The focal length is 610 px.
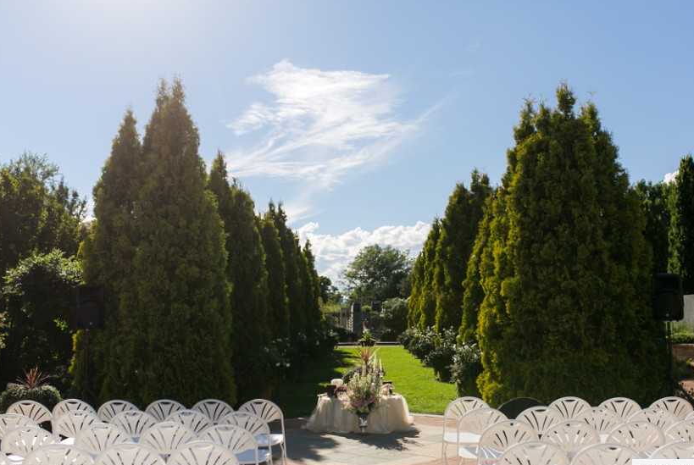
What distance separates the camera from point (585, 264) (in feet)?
28.1

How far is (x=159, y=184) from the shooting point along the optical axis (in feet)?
31.7

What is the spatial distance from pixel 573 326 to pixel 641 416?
9.06 feet

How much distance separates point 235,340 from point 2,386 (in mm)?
6209

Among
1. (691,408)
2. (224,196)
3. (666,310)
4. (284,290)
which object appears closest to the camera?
(691,408)

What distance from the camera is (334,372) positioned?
60.3 feet

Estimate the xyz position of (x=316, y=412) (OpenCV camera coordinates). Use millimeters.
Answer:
(-486, 2885, 9769)

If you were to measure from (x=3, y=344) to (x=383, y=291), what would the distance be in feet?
163

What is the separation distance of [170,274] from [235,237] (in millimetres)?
3133

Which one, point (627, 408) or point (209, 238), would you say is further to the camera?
point (209, 238)

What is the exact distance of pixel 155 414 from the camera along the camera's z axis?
7.36m

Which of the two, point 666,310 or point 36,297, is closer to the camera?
point 666,310

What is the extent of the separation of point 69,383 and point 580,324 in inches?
329

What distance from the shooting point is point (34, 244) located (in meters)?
17.9

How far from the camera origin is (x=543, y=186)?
8861 mm

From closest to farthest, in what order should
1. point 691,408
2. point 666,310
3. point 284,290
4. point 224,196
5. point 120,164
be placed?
point 691,408 → point 666,310 → point 120,164 → point 224,196 → point 284,290

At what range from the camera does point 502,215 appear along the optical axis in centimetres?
963

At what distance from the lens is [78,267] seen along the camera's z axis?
11365 millimetres

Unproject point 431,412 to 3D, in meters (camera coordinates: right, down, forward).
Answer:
(1.54, 3.27, 11.01)

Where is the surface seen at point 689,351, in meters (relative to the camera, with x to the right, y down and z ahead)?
(10.35, 3.59, 18.20)

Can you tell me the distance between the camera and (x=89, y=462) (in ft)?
13.8

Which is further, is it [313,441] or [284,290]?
[284,290]

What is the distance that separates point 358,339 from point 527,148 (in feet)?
83.9
